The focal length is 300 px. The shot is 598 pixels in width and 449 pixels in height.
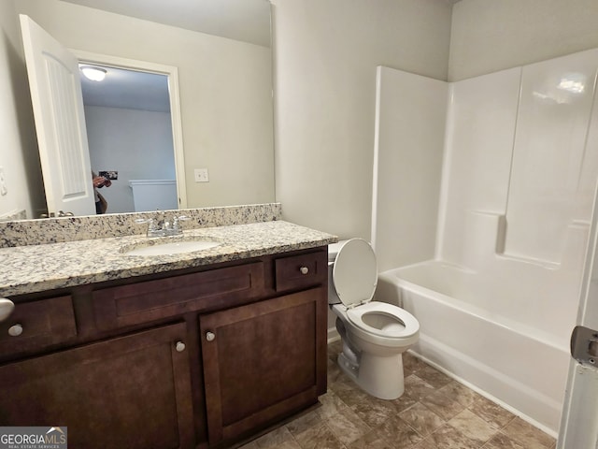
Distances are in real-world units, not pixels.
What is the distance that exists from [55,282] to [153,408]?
574 millimetres

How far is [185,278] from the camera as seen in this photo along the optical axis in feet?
3.56

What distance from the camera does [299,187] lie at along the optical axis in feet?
6.35

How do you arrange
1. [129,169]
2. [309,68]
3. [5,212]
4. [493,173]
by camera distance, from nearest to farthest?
[5,212] < [129,169] < [309,68] < [493,173]

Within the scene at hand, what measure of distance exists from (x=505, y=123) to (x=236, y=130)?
186 centimetres

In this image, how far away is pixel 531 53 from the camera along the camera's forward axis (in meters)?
2.01

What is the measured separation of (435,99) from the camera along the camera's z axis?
7.82 feet

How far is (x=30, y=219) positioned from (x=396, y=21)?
244 centimetres

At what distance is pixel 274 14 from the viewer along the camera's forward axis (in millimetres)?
1732

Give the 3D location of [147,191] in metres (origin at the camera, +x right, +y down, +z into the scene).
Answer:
(-0.76, -0.17, 1.52)

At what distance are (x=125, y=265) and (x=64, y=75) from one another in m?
0.94

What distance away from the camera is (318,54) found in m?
1.85

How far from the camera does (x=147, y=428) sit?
1099mm

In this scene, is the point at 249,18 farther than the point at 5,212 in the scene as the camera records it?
Yes

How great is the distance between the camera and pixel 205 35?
1572 millimetres

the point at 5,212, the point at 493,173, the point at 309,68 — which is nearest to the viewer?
the point at 5,212

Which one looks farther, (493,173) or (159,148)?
(493,173)

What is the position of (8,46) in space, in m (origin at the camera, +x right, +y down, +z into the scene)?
(-1.14, -0.70, 1.19)

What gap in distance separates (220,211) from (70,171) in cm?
70

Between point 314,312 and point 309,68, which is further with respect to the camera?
point 309,68

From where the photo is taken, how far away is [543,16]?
192cm

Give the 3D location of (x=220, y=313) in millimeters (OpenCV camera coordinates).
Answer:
(-303, 347, 1183)

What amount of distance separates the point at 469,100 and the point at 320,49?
1278 millimetres
